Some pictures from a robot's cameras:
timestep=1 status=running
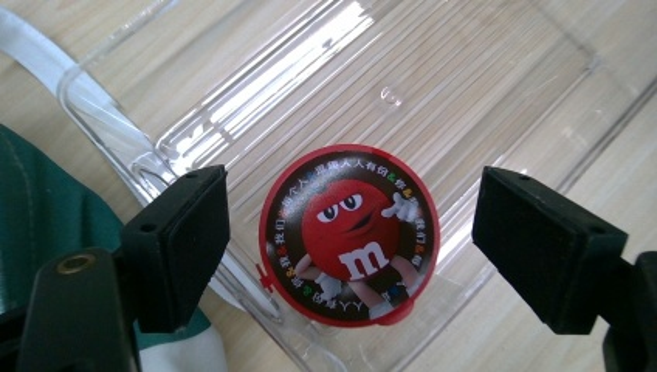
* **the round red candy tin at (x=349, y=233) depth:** 100 mm.
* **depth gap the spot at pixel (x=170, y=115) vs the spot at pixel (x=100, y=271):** 138 mm.
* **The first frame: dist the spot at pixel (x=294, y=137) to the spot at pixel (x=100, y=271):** 150 mm.
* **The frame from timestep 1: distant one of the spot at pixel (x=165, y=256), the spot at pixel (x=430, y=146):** The spot at pixel (x=430, y=146).
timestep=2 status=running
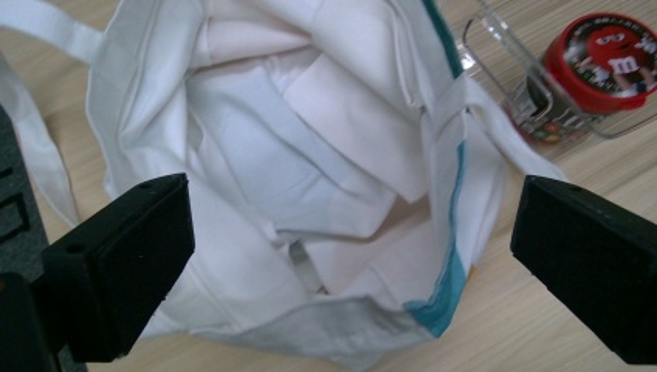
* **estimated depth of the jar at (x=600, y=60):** 205 mm.
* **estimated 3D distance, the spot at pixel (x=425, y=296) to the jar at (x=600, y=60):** 180 mm.
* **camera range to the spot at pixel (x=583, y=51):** 207 mm.
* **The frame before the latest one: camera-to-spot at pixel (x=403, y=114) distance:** 212 mm.
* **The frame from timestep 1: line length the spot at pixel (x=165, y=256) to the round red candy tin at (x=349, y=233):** 51 mm.
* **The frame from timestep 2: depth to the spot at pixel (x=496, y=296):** 249 mm.
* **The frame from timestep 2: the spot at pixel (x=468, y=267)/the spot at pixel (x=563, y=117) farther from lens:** The spot at pixel (x=563, y=117).
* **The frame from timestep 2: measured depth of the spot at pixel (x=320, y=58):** 292 mm.
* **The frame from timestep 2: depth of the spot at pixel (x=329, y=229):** 233 mm.
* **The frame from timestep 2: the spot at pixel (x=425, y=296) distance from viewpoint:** 182 mm.
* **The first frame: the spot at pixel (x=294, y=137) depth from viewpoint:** 205 mm.
